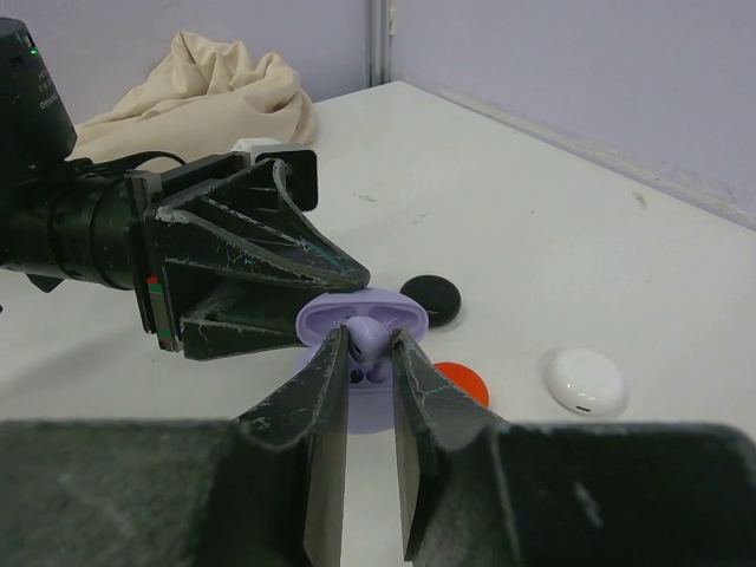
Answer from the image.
Input: If I tell someone to run a cable straight from the camera to one object, which needs more cable, the lilac earbud at (369, 336) or the black disc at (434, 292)?
A) the black disc
B) the lilac earbud
Output: A
Input: To focus on the lilac earbud at (369, 336) instead of the black disc, should a photographer set the lens farther or nearer?
A) nearer
B) farther
Output: A
Input: With the picture turned half a revolution, where would the black disc lie relative to the gripper, right or left?
A) right
B) left
Output: B
